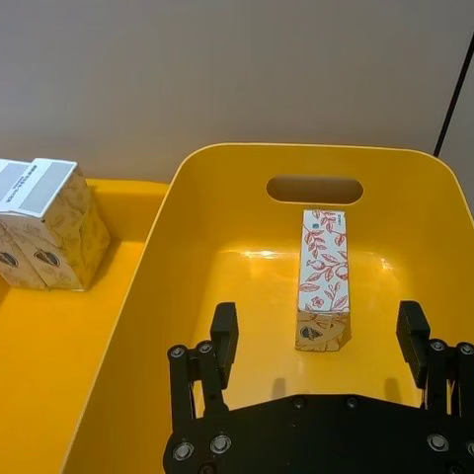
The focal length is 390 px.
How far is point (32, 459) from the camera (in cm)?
26.3
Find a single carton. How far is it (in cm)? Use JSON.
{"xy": [324, 276], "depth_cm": 28.4}
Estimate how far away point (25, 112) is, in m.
0.30
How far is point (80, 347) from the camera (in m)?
0.31
